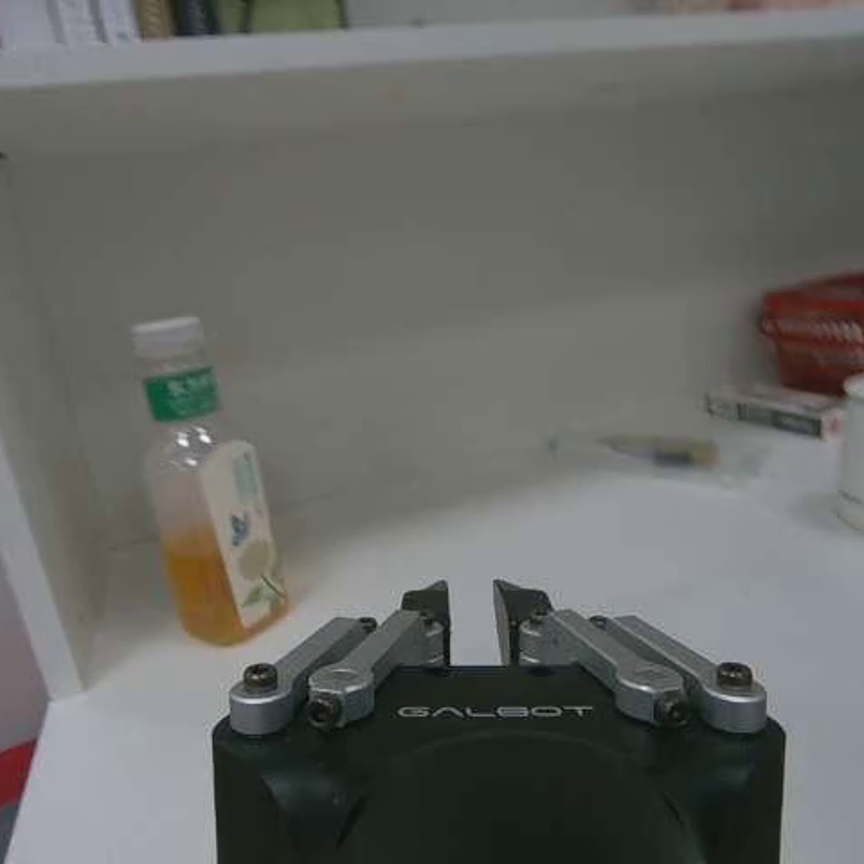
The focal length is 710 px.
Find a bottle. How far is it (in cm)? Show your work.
Position in the image: (204, 477)
Edge pixels: (150, 491), (257, 469)
Apparent span = sqrt((257 - 150)^2 + (491 - 469)^2) = 109 px
Actual span: about 6.1 cm
Distance = focal length * actual span / apparent span = 710 * 6.1 / 109 = 39.7 cm
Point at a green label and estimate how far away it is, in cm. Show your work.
Position in the image: (188, 395)
Edge pixels: (151, 401), (216, 389)
Apparent span = sqrt((216 - 151)^2 + (401 - 389)^2) = 66 px
Actual span: about 3.6 cm
Distance = focal length * actual span / apparent span = 710 * 3.6 / 66 = 38.7 cm
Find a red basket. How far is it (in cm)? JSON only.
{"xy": [836, 328], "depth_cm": 67.0}
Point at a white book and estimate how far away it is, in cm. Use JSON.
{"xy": [31, 35], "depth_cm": 38.3}
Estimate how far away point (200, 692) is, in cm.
39.4
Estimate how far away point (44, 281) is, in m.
0.556
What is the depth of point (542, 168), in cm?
66.7
